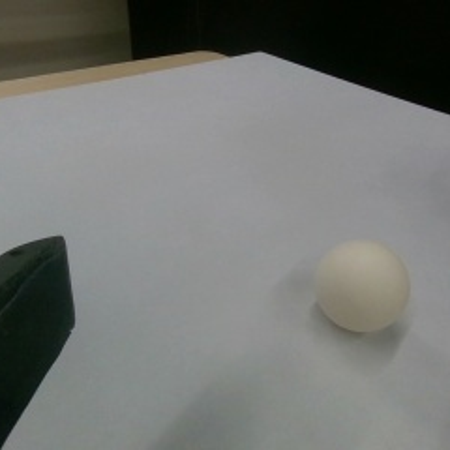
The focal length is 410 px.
Does the cream-white ball at pixel x=362, y=285 fit in 2 cm of space side to side? Return a boolean.
False
